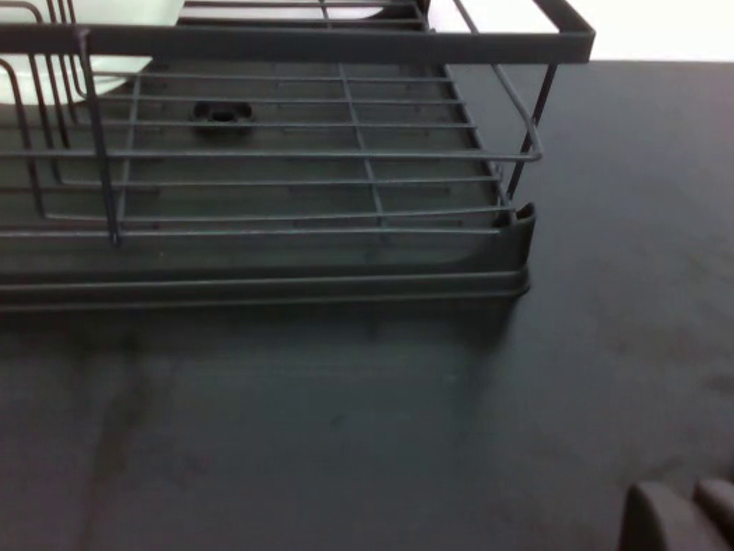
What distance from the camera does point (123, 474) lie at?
299 mm

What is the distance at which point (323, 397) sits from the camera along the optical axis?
33.7 centimetres

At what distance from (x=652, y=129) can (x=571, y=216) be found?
0.411 feet

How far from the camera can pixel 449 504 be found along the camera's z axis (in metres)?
0.303

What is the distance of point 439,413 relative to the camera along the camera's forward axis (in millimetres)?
337

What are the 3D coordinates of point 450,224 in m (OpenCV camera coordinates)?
(0.042, -0.026, 0.431)

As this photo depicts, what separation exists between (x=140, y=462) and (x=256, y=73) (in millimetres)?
302

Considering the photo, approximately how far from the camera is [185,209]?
41.3 cm

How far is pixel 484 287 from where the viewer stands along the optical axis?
0.400 meters

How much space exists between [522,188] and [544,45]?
0.422 feet

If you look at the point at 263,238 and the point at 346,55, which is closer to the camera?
the point at 346,55

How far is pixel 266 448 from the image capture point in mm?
315

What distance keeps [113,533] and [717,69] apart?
53.6cm

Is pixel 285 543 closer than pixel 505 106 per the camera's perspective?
Yes

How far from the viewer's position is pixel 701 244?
0.453 meters

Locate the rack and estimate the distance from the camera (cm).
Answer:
[326, 284], 38.9 cm

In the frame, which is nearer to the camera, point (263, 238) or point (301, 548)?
point (301, 548)

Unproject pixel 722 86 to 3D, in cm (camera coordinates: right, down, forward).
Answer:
(24.5, -13.1, 60.5)
